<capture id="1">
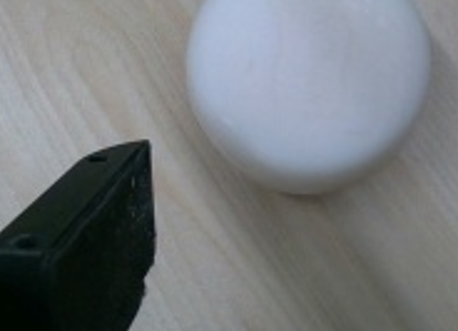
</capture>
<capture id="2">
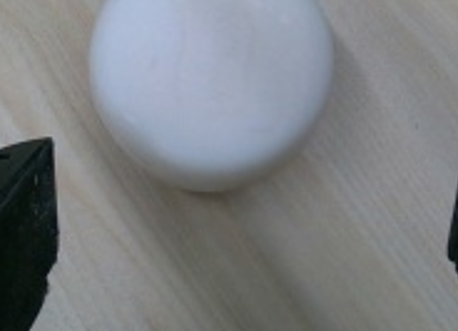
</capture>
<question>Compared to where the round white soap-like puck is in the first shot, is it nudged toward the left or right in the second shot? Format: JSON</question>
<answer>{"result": "left"}</answer>
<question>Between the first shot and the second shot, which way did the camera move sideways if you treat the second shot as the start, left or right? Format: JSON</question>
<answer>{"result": "left"}</answer>
